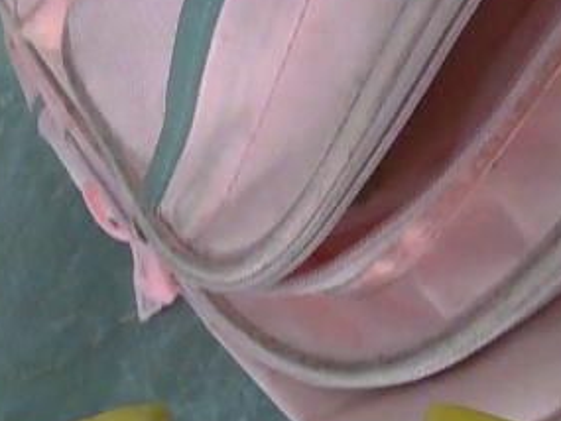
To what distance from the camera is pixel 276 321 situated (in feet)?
0.661

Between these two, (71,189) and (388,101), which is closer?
(388,101)

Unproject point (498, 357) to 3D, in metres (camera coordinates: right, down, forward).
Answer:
(0.046, 0.031, 0.163)

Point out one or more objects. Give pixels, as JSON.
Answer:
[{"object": "main zip gapes", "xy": [524, 63]}]

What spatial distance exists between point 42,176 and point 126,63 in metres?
0.302

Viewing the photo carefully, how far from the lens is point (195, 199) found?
18.2cm

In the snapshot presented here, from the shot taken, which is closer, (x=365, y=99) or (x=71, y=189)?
(x=365, y=99)

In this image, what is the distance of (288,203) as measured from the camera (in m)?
0.160

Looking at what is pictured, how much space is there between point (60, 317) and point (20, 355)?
0.055 m

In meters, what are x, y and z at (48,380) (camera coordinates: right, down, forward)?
(-0.134, 0.098, 0.454)

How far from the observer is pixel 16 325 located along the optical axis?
0.493 meters

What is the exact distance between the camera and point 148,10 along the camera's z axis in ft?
0.661

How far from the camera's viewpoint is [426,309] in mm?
170

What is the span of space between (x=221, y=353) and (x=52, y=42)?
0.487ft

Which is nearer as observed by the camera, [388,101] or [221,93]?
[388,101]

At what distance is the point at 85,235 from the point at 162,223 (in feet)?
0.850

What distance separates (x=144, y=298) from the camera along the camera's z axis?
38.5 cm

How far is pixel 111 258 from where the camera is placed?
416 millimetres
